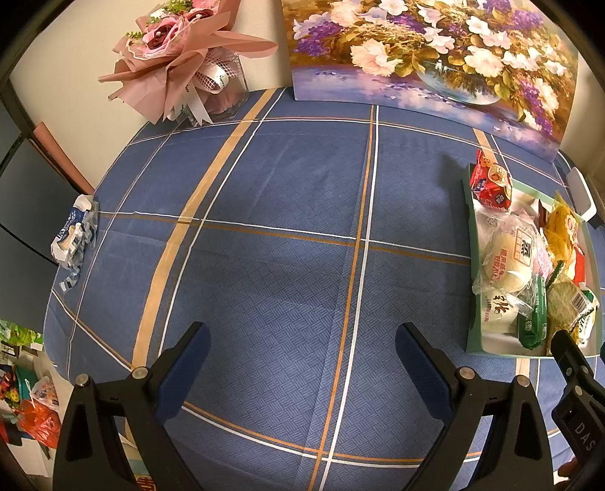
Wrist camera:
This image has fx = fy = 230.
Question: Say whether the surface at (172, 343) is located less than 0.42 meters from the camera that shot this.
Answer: Yes

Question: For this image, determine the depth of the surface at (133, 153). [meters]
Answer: Approximately 0.426 meters

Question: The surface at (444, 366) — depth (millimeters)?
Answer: Approximately 69 millimeters

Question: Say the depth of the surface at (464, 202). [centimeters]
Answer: Approximately 23.5 centimeters

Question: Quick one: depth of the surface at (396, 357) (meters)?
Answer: Approximately 0.181 meters

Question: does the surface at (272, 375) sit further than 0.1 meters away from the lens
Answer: Yes

